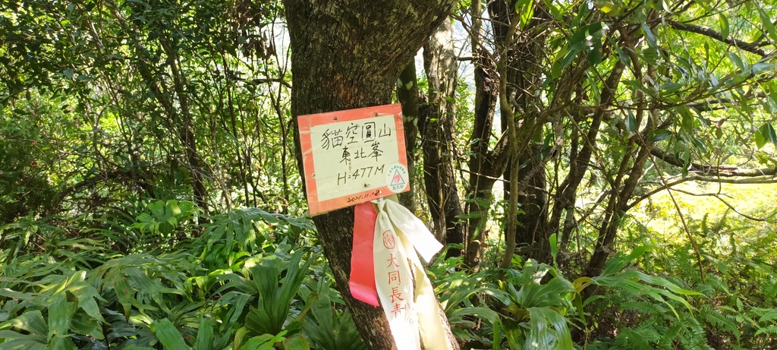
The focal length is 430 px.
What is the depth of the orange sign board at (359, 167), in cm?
105.3
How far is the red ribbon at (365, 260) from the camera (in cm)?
110.9
